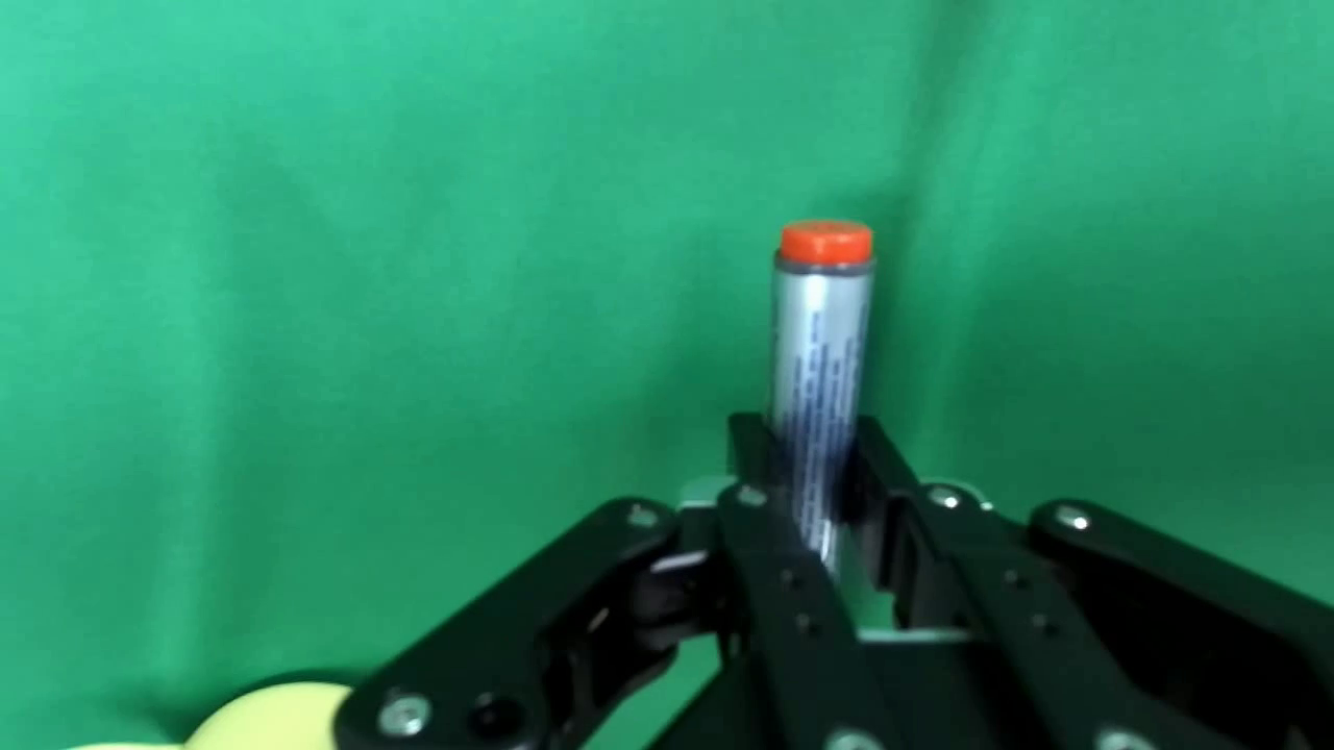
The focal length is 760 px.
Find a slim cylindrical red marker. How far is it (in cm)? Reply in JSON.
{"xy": [820, 353], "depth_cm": 14.8}
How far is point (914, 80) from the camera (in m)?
0.173
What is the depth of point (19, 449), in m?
0.203
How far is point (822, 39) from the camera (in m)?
0.170
